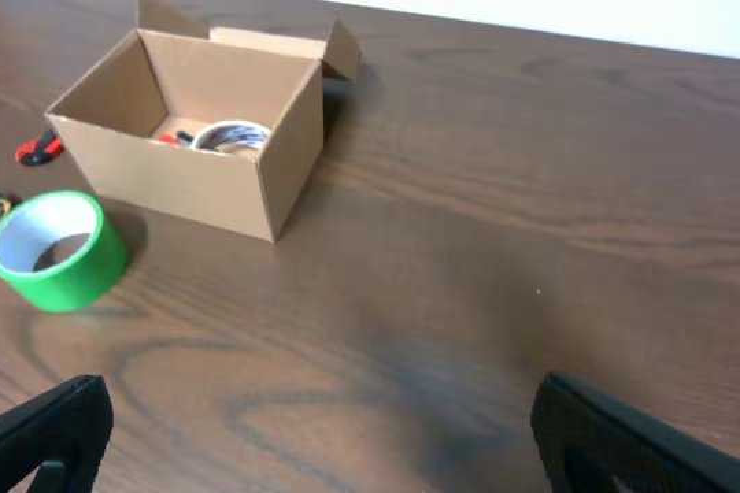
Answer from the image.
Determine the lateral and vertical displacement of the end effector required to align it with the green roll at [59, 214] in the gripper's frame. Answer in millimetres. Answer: left: 225 millimetres, then down: 63 millimetres
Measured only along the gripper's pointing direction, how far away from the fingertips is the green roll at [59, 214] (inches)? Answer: 11.1 inches
